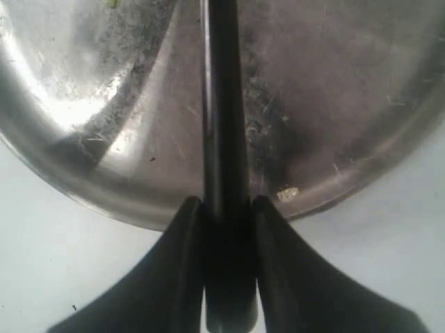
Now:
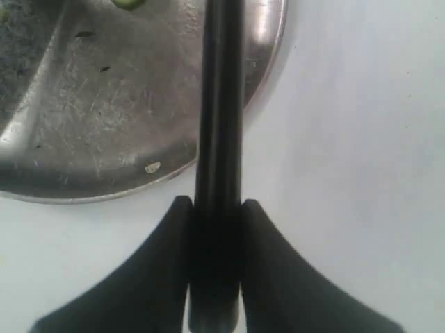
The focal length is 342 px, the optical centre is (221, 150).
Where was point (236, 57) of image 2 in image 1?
moved
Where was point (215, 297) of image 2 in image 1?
on the gripper
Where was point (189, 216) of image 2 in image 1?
on the gripper
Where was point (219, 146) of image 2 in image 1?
moved
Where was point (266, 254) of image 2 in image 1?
on the gripper
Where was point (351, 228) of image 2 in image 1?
out of view
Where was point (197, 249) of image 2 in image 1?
on the gripper
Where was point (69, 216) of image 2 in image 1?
hidden
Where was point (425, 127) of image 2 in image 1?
out of view
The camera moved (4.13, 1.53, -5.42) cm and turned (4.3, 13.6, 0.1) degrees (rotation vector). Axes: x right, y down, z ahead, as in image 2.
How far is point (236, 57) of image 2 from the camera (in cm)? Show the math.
Same point in image 1: it moved, so can't triangulate
Estimated depth ~ 11.6 cm
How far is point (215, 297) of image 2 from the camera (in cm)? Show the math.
Same point in image 1: it moves with the camera, so can't triangulate
Estimated depth ~ 6.7 cm
